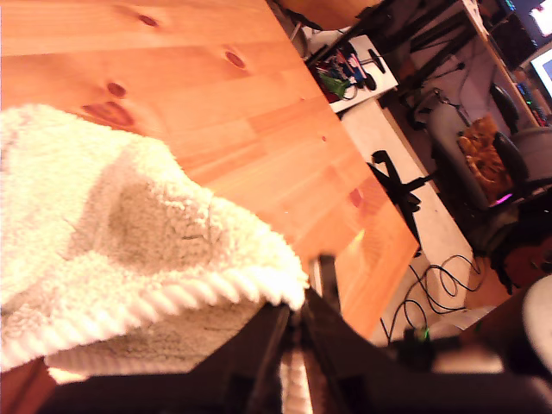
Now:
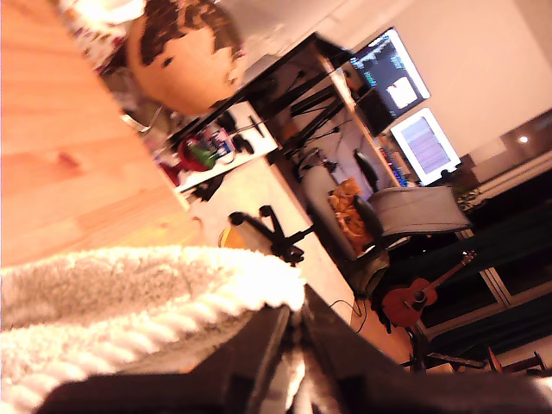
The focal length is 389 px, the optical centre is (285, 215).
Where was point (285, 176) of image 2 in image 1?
[399, 121]
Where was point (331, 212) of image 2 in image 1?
[461, 155]
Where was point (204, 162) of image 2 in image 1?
[334, 92]
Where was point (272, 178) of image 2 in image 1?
[385, 123]
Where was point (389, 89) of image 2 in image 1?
[533, 12]
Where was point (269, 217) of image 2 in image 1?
[383, 163]
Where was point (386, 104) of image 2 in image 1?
[528, 32]
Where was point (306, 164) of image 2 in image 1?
[424, 107]
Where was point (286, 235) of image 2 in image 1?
[403, 181]
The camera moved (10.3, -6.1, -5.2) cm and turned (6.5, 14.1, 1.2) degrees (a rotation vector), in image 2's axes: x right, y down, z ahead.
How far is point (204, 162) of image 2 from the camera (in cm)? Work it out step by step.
Match in image 1: (334, 92)
Lens distortion: small
With the camera's turn undone = (334, 92) rotated by (-6.5, -14.1, -1.2) degrees = (236, 139)
Disparity in x = 236 - 204 = 32 px
Pixels from centre = 236 - 285 = -49 px
Depth = (focal length × move right - pixels from centre × move ahead) / disparity = (389 × 10.3 - (-49) × (-5.2)) / 32 = (4006.7 - 254.8) / 32 = 3751.9 / 32 = 117.2 cm
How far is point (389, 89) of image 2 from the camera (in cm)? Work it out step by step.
Match in image 1: (533, 12)
Lens distortion: small
With the camera's turn undone = (533, 12) rotated by (-6.5, -14.1, -1.2) degrees = (403, 80)
Disparity in x = 403 - 389 = 14 px
Pixels from centre = 403 - 285 = 118 px
Depth = (focal length × move right - pixels from centre × move ahead) / disparity = (389 × 10.3 - 118 × (-5.2)) / 14 = (4006.7 - (-613.6)) / 14 = 4620.3 / 14 = 330.0 cm
